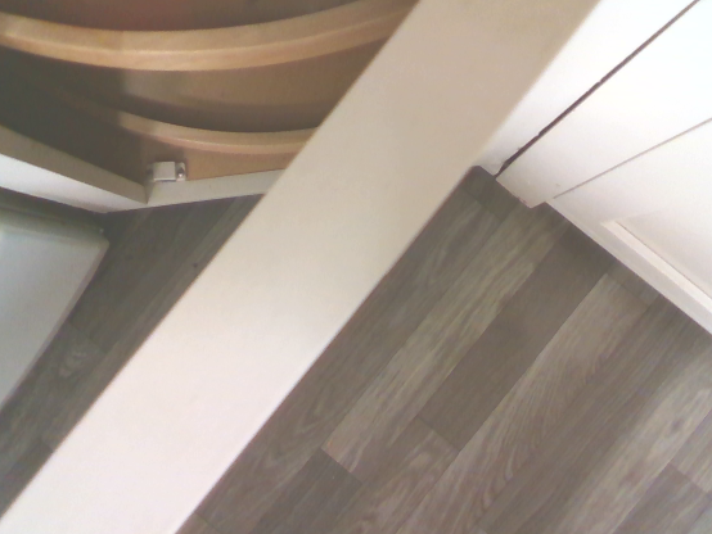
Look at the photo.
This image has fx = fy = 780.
Query: Guess how far point <537, 131> is from the lens. Give it in cm.
Result: 66.6 cm.
Query: How far is point <537, 131> away from point <596, 298> (cm)?
Result: 31.1 cm.
Query: What's the distance from my viewpoint to point <596, 298> (cm)?
Result: 90.7 cm.
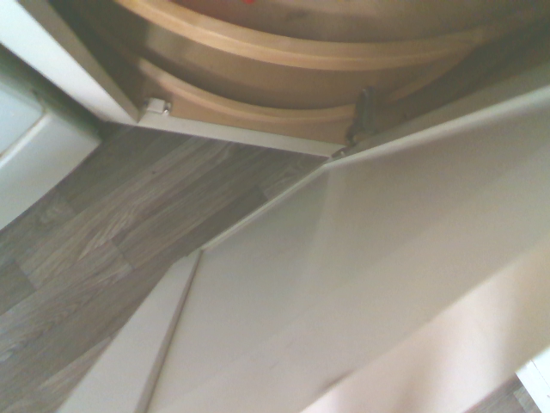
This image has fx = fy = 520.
Query: Guess how far point <405, 21> is from the lens. Give it in cm.
Result: 47.7 cm.
Query: How far is point <401, 72> away from point <94, 133> (cm)?
Result: 45.9 cm.
Query: What's the distance from my viewpoint to point <48, 145> (cm)?
Result: 62.9 cm.
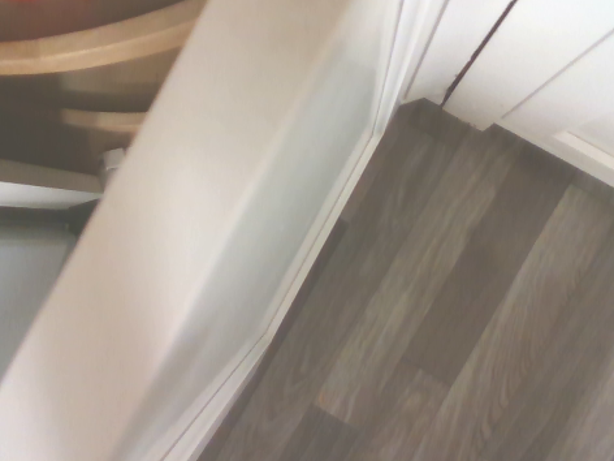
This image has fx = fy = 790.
Query: Guess how far point <43, 180> is from the lens. Give it in cm.
Result: 68.1 cm.
Query: How far is point <426, 137> away from point <411, 419> (cm)?
Result: 32.8 cm.
Query: What's the distance from my viewpoint to point <426, 137> (cm)?
Result: 91.6 cm.
